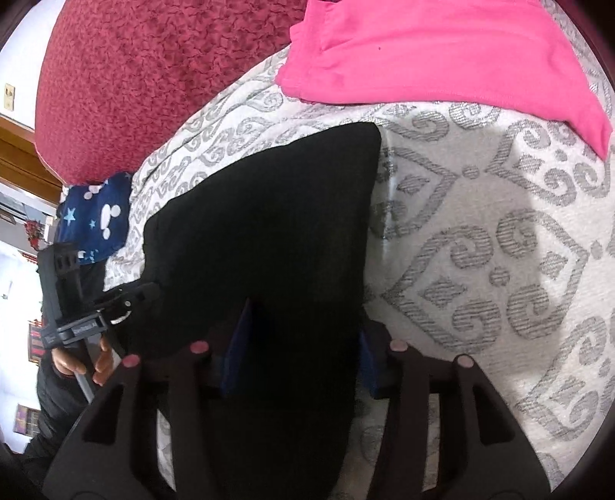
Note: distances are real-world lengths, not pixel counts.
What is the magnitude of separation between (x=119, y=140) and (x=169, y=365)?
584mm

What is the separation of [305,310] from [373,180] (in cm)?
7.5

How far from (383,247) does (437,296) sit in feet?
0.12

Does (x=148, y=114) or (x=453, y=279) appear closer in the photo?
(x=453, y=279)

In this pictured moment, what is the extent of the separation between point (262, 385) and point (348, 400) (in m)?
0.04

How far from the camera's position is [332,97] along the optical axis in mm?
167

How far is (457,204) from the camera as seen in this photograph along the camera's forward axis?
9.5 centimetres

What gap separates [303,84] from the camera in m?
0.18

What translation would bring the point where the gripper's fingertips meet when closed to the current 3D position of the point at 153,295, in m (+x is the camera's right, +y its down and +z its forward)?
(-0.138, 0.006, 0.058)

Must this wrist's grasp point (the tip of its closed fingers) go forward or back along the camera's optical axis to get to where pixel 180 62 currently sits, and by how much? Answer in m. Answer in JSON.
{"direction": "forward", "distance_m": 0.114}

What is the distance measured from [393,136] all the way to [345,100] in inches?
2.49

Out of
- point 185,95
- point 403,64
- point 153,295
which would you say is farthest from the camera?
point 185,95

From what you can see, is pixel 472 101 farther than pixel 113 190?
No

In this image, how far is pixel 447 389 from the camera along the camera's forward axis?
0.06 meters

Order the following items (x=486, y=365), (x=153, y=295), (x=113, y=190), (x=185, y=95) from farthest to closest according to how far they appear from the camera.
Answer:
(x=113, y=190) > (x=185, y=95) > (x=153, y=295) > (x=486, y=365)

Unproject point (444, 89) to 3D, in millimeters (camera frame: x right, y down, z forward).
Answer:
(96, -107, 110)

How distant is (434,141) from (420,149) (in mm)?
11

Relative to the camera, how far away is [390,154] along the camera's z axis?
0.12 metres

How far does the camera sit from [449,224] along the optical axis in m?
0.10

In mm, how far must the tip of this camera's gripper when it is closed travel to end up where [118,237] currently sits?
590

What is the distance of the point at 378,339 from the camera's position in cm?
8.3

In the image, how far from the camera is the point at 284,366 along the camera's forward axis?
4.24 inches

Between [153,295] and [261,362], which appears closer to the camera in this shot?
[261,362]

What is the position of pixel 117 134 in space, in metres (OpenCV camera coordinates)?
(-0.423, -0.264, 0.374)

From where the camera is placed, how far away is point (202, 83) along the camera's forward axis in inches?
11.28

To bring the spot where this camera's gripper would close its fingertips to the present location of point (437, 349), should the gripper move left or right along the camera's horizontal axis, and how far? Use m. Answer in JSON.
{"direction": "right", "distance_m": 0.059}

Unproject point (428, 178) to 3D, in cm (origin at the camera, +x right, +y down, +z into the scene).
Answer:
(6.6, -3.7, 10.7)
